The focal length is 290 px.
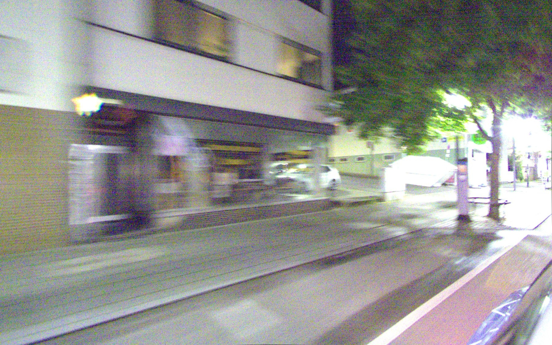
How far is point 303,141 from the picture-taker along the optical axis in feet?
32.3

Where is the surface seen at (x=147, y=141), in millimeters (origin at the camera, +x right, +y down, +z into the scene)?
(-3141, -667, 7177)

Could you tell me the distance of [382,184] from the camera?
1277cm

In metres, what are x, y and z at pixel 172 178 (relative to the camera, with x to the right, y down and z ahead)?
(-2.45, 0.21, 7.04)

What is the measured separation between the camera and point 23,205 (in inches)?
200

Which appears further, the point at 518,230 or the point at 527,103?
the point at 527,103

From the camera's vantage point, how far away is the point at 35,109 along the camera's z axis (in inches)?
206

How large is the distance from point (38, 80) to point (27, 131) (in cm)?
95

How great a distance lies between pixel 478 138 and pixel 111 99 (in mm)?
24023

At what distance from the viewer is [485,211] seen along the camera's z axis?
975cm

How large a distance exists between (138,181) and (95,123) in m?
1.87

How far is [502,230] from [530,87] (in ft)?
15.5

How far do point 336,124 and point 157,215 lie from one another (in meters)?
6.97

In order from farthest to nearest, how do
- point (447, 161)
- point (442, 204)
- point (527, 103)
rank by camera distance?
point (447, 161), point (442, 204), point (527, 103)

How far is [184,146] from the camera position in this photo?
715cm

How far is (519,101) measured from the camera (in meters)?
10.1

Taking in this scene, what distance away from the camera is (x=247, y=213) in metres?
8.17

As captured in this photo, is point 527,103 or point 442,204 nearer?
point 527,103

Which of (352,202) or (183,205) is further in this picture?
(352,202)

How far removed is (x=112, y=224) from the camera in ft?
25.6

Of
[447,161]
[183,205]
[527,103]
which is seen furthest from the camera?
[447,161]

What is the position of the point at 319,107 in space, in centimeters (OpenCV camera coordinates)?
(148, -187, 903)

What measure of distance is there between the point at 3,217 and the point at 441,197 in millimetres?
15783
